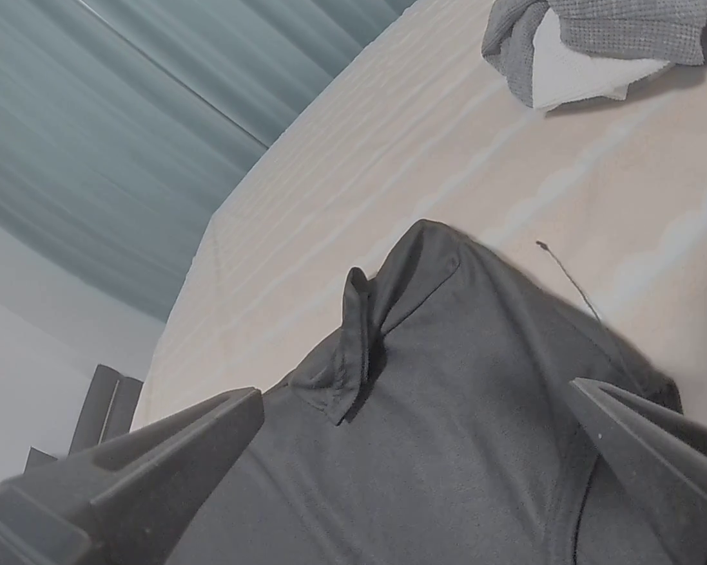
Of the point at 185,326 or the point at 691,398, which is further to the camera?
the point at 185,326

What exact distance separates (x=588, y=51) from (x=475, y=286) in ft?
0.526

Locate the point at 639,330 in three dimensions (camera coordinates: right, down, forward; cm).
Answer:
(11.8, 2.5, 11.0)

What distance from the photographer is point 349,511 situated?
0.614 feet

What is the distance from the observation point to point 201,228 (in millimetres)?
1750

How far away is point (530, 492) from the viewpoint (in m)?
0.117

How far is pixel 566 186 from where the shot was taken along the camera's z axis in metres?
0.166

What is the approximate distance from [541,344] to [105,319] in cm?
262.1

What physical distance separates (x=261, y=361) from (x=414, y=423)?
228 millimetres

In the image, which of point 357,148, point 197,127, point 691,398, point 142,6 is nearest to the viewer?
point 691,398

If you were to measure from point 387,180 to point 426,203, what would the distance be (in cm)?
8.5

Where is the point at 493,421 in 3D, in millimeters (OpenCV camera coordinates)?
(63, 67, 144)

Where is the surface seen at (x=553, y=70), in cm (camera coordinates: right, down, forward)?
(13.0, -13.7, 16.5)

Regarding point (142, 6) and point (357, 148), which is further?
point (142, 6)

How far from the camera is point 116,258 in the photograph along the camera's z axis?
1.924 m

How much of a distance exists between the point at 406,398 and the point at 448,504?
0.064m

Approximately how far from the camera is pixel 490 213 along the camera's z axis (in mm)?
205

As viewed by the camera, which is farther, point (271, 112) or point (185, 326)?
point (271, 112)

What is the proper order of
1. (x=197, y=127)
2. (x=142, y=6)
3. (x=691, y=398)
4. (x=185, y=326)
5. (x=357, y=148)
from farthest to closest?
(x=197, y=127)
(x=142, y=6)
(x=185, y=326)
(x=357, y=148)
(x=691, y=398)

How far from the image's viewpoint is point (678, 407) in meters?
0.088

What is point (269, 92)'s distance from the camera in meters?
1.228

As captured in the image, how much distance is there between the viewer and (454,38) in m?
0.391

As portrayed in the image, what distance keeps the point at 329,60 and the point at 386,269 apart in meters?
1.240
